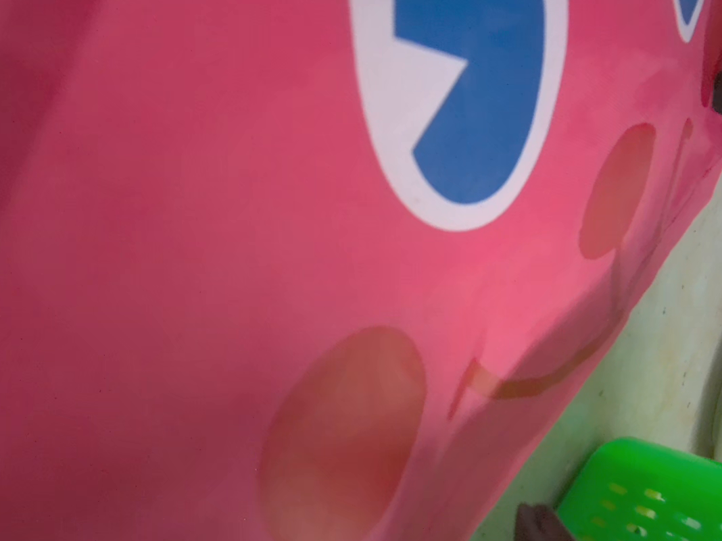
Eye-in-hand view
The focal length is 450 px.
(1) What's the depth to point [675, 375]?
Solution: Approximately 23.9 centimeters.
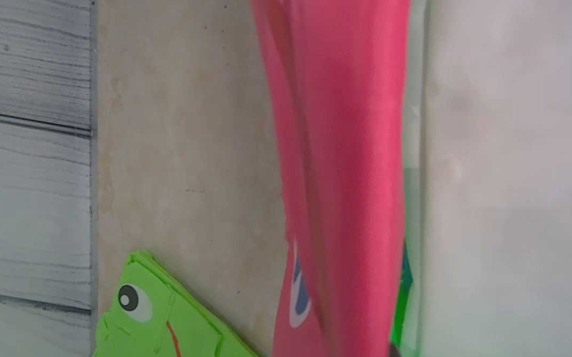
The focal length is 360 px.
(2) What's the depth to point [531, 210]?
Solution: Approximately 16.9 centimeters.
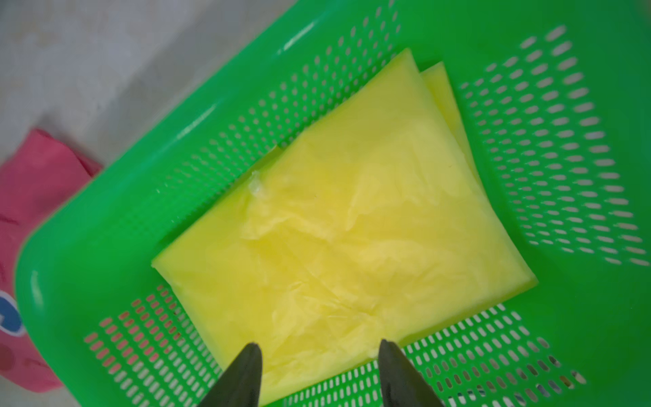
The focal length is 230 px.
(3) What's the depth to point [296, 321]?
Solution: Approximately 20.2 centimeters.
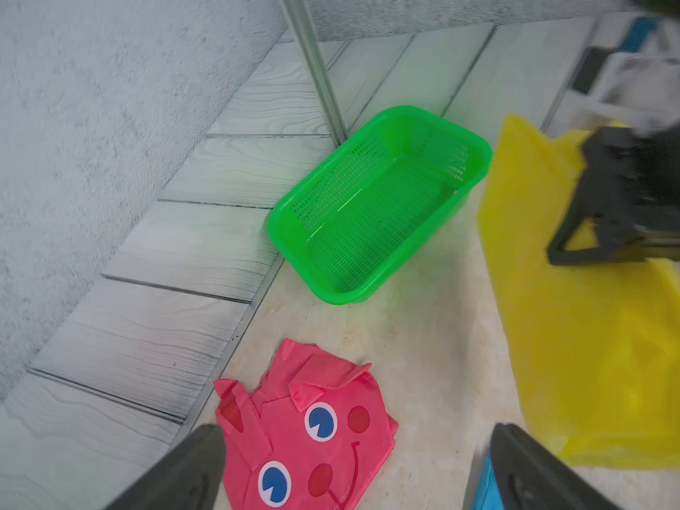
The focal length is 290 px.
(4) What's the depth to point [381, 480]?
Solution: Approximately 37.4 centimeters.
